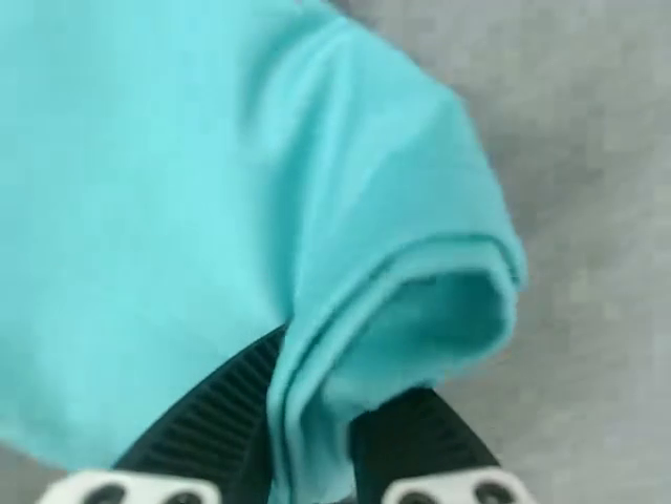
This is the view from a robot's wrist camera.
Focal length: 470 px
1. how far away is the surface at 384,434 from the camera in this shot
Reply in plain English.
The surface at 384,434 appears at a camera distance of 9.0 cm.
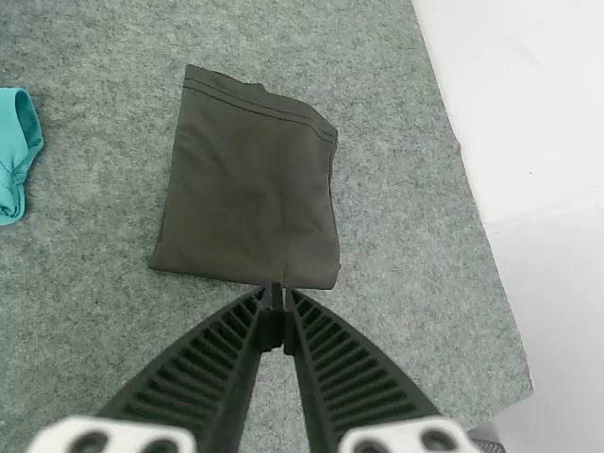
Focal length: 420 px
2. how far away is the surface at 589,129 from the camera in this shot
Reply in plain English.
The surface at 589,129 appears at a camera distance of 40.1 cm.
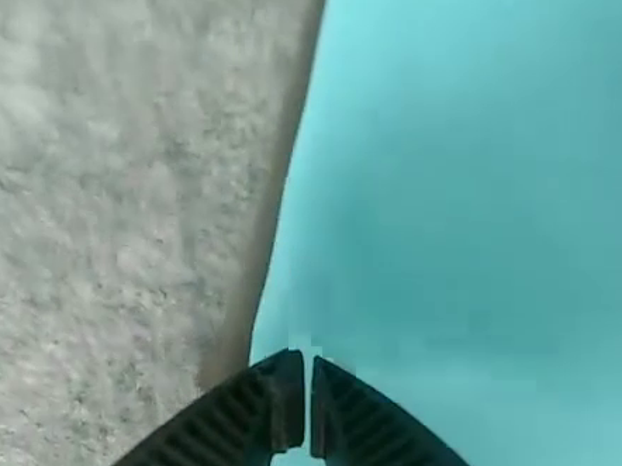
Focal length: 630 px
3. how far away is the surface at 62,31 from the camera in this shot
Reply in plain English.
The surface at 62,31 appears at a camera distance of 12.4 cm.
